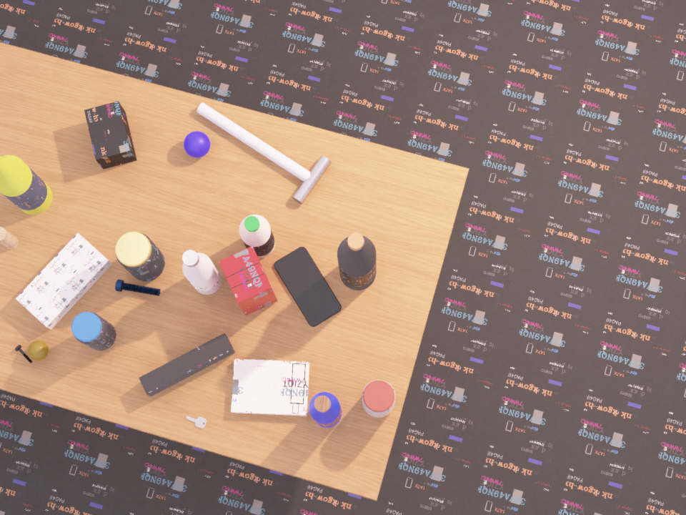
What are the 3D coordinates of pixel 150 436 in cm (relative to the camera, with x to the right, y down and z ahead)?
(-49.5, 46.0, 296.5)

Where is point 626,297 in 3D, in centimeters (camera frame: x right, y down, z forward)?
(73.9, 10.3, 300.7)

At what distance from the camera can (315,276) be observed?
7.901ft

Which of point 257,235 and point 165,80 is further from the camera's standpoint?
point 165,80

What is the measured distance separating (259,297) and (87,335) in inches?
13.59

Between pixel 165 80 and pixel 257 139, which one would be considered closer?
pixel 257 139

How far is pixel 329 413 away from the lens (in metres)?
2.187

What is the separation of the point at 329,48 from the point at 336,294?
3.291ft

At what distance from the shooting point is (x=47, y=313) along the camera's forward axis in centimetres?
237.7

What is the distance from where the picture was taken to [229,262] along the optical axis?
2.271 meters

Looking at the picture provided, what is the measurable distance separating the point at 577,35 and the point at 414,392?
1076 millimetres

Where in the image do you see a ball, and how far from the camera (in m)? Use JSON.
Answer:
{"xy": [38, 350], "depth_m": 2.358}

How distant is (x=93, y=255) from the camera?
2400 millimetres

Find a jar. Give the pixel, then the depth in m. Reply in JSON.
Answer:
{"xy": [139, 256], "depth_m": 2.279}

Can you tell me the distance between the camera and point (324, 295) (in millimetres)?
2399

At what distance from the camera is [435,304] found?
3.017 metres

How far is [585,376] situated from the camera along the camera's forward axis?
9.736 ft

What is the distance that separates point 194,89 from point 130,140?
73.5cm
